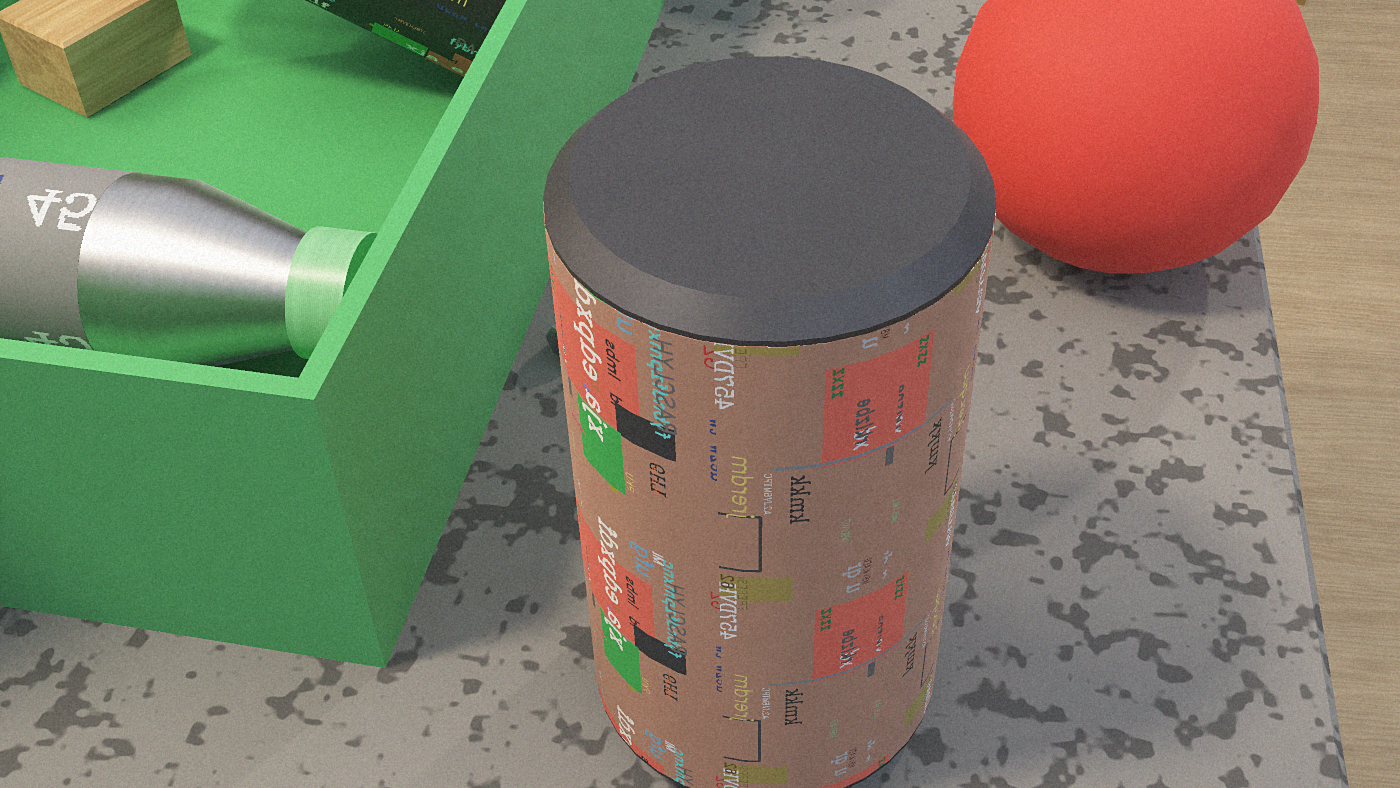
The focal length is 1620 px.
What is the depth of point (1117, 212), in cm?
36.1
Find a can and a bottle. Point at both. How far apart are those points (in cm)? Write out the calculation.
Can: at (767, 408), depth ≈ 22.3 cm
Bottle: at (161, 267), depth ≈ 34.9 cm
Difference across the image ≈ 12.9 cm
Depth difference = 34.9 - 22.3 = 12.6 cm
Total distance = sqrt(difference across the image^2 + depth difference^2) = sqrt(12.9^2 + 12.6^2) = 18.0 cm
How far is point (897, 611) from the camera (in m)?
0.266
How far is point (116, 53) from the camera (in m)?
0.454
